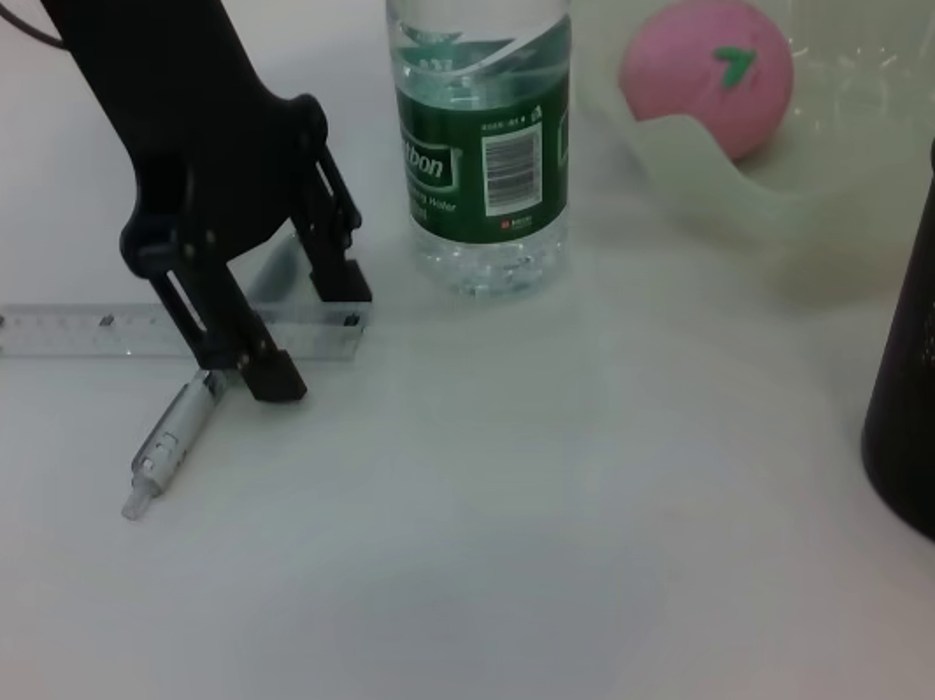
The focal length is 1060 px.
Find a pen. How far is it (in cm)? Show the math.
Pixel: (172, 435)
Edges: (152, 428), (188, 451)
Size in the image = √((188 - 152)² + (451 - 428)²) = 43 px
Real size ≈ 1.4 cm
Depth = focal length · real size / size in the image = 1060 · 1.4 / 43 = 34.5 cm
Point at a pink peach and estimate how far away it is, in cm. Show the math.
Pixel: (702, 72)
Edges: (633, 36), (789, 101)
Size in the image = √((789 - 633)² + (101 - 36)²) = 169 px
Real size ≈ 6.6 cm
Depth = focal length · real size / size in the image = 1060 · 6.6 / 169 = 41.4 cm
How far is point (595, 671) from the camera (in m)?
0.288
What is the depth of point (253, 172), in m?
0.341
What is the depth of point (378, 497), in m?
0.339
